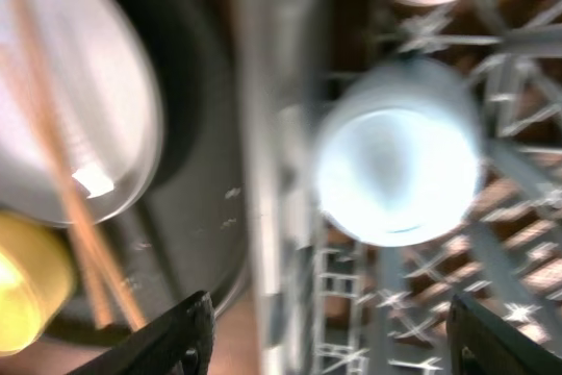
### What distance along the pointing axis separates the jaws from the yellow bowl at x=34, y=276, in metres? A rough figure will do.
Looks like 0.13 metres.

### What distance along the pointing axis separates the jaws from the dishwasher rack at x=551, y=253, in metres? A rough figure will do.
Looks like 0.11 metres.

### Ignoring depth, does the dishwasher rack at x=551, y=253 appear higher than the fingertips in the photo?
Yes.

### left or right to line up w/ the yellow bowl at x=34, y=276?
Easy: left.

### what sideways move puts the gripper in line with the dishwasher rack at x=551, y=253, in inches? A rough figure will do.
From here, 6 inches to the right.

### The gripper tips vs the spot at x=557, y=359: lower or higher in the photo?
The gripper tips are higher in the photo.

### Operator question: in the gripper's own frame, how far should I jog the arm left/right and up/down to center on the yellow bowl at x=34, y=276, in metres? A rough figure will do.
Shift 0.22 metres to the left and 0.10 metres down.

